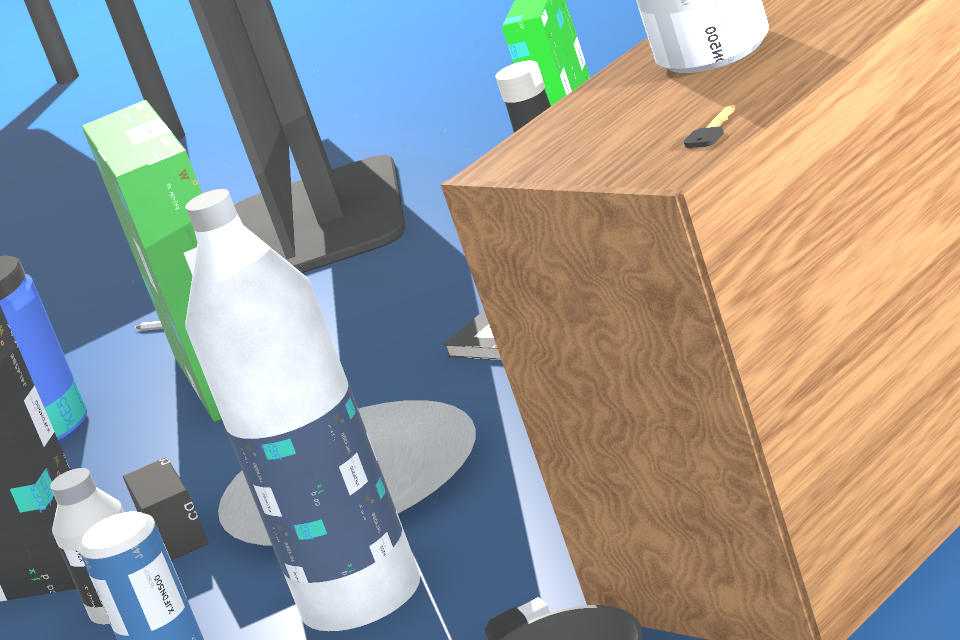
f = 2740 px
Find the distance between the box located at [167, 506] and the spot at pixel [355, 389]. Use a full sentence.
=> The distance of the box located at [167, 506] from the spot at pixel [355, 389] is about 24 centimeters.
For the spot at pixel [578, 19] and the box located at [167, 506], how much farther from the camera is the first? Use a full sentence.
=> Along the optical axis, the spot at pixel [578, 19] is offset behind the box located at [167, 506] by 85 centimeters.
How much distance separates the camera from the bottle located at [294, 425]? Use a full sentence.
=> From the lens, the bottle located at [294, 425] is about 181 centimeters away.
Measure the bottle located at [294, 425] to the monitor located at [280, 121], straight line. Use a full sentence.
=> The distance from the bottle located at [294, 425] to the monitor located at [280, 121] is 75 centimeters.
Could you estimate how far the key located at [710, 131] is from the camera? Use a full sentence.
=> From the viewpoint of this photo, the key located at [710, 131] is 159 centimeters away.
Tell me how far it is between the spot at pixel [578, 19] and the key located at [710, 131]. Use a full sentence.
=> The vector from the spot at pixel [578, 19] to the key located at [710, 131] has a length of 131 centimeters.
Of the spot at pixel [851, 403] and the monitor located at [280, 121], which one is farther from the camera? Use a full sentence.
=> Comparing the spot at pixel [851, 403] and the monitor located at [280, 121], the more distant object is the monitor located at [280, 121].
